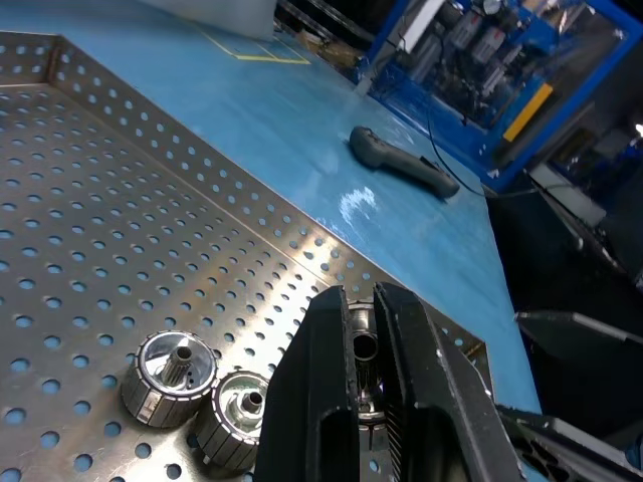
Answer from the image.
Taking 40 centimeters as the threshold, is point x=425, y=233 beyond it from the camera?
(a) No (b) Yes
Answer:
b
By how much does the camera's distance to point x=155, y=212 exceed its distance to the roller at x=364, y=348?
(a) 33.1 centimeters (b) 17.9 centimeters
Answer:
b
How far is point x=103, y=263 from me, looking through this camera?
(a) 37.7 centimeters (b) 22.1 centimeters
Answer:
b
